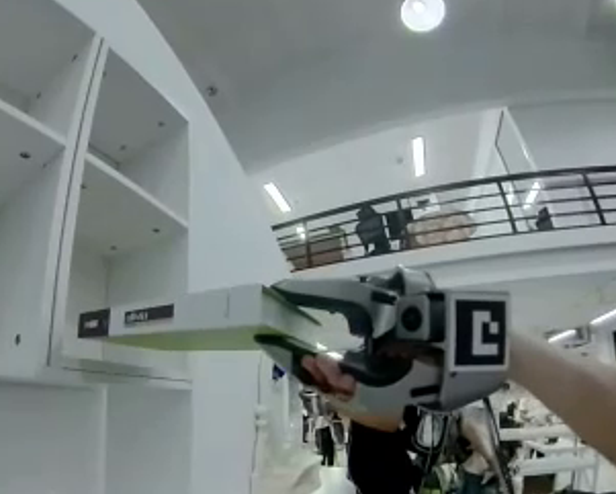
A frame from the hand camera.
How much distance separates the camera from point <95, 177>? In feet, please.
1.4 ft
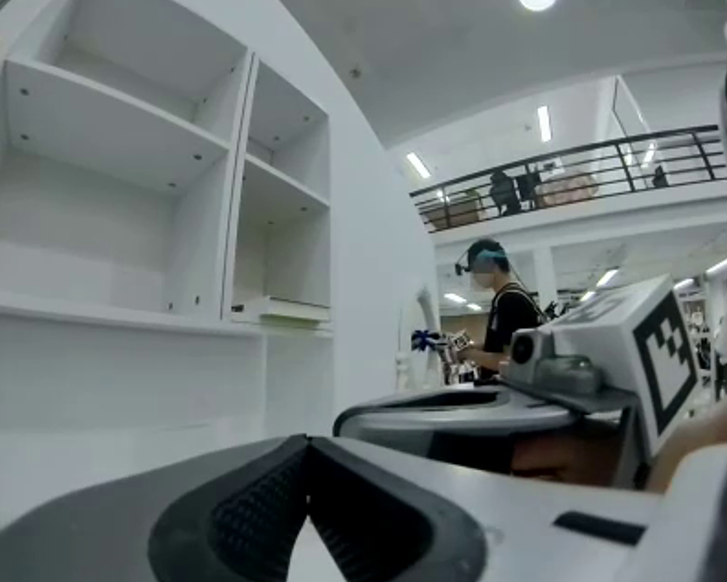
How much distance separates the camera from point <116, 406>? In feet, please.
1.3 ft
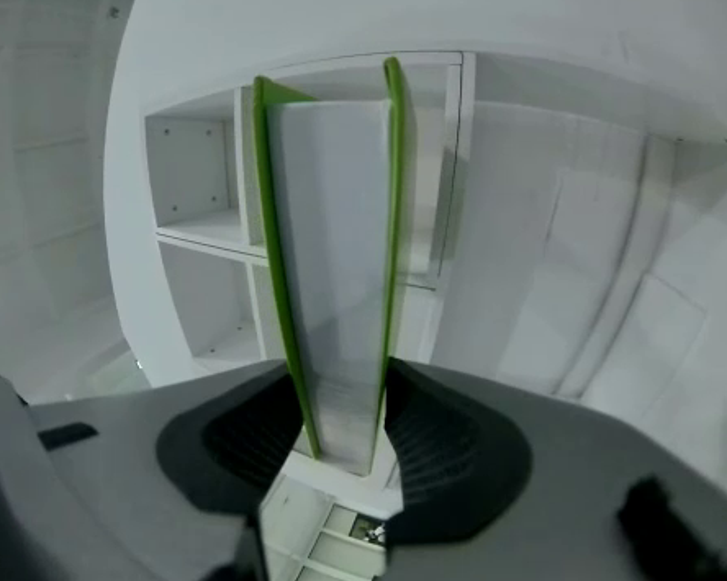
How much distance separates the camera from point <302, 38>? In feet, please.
0.9 ft
